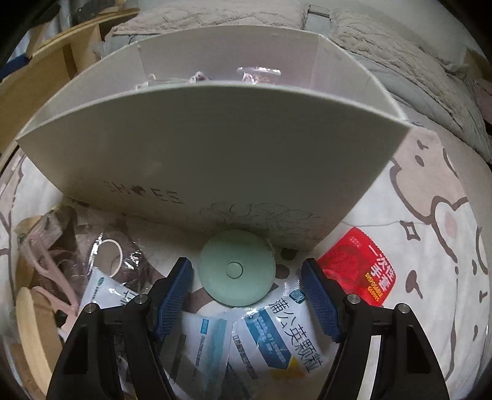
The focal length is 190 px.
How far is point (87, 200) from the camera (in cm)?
14.3
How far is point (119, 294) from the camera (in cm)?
8.3
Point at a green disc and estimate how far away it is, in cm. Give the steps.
Position in the image: (236, 266)
Endpoints: (199, 260), (274, 276)
Apparent span = sqrt((274 - 199)^2 + (276 - 260)^2) = 77 px
Real span: about 4.8 cm
Distance = focal length * real span / apparent span = 190 * 4.8 / 77 = 11.8 cm
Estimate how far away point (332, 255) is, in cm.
12.8
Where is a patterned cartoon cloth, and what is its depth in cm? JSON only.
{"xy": [409, 218], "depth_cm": 15.3}
